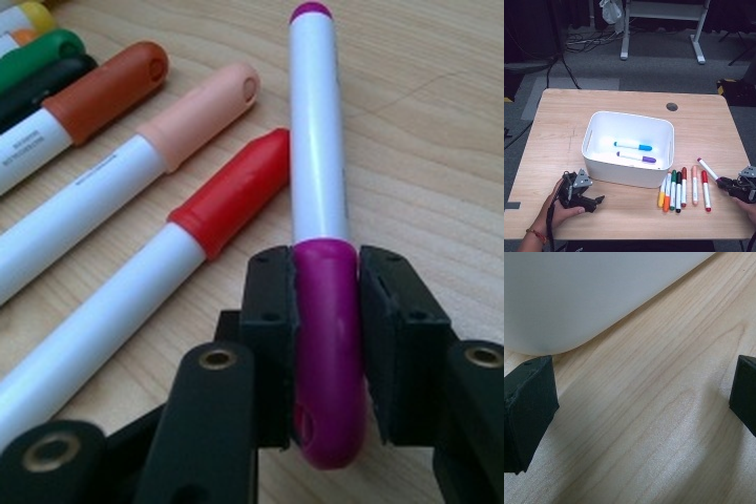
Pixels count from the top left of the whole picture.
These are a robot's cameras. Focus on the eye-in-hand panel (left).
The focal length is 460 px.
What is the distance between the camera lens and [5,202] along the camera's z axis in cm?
16.0

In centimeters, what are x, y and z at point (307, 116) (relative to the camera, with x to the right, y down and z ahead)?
(1.4, -3.4, 11.4)

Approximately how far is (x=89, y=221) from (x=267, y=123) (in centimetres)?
6.9

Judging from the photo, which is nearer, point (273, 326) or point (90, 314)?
point (273, 326)

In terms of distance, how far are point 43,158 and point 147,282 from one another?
0.218 feet

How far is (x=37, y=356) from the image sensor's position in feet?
0.383

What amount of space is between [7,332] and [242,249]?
7.1 cm

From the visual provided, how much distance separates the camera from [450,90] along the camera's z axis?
0.522 ft

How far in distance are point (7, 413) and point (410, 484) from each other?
0.096 m

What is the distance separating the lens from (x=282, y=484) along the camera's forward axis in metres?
0.106

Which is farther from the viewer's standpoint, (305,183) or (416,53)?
(416,53)

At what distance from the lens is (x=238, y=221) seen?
136mm

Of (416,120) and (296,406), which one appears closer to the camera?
(296,406)

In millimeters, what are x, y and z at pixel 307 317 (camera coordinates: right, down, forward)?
(11, 13, 88)

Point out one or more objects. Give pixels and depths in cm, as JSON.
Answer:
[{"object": "magenta marker", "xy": [317, 158], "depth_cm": 10.4}]

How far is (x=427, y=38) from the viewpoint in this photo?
0.572 feet

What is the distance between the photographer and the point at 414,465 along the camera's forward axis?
4.08 inches

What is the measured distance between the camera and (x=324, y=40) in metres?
0.133
